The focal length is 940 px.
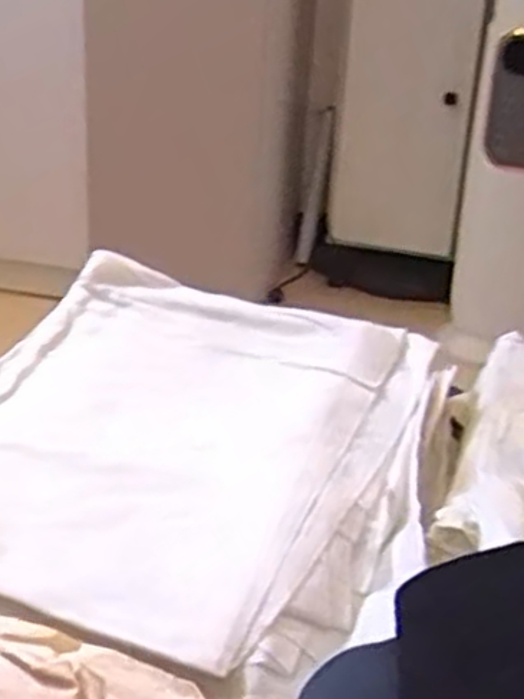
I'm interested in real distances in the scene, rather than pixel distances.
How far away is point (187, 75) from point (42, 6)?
43.9 centimetres

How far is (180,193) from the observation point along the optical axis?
7.205 feet

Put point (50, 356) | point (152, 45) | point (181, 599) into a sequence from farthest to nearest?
point (152, 45)
point (50, 356)
point (181, 599)

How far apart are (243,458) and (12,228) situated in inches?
55.53

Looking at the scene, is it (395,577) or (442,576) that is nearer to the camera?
(442,576)

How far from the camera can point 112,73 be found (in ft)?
6.980

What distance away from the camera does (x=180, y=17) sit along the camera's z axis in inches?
83.19

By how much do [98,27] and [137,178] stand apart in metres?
0.351

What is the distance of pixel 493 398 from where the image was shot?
791 mm

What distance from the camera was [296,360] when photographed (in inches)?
30.06

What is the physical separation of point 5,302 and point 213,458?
137.5 cm

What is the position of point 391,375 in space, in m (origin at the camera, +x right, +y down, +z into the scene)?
(0.103, 0.020, 0.762)

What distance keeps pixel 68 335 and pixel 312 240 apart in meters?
1.581

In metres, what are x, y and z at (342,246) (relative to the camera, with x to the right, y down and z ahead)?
(0.192, -0.250, 2.265)

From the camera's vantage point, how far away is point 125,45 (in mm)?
2105

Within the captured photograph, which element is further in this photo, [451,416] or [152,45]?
[152,45]

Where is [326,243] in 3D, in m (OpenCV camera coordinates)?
(0.155, -0.259, 2.280)

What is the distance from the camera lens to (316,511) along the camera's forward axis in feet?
1.943

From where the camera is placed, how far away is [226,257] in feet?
7.398

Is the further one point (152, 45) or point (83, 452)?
point (152, 45)

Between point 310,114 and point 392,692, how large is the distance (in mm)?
1988

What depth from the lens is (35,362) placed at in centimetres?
73.6

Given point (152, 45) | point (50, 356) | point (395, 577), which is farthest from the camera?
point (152, 45)
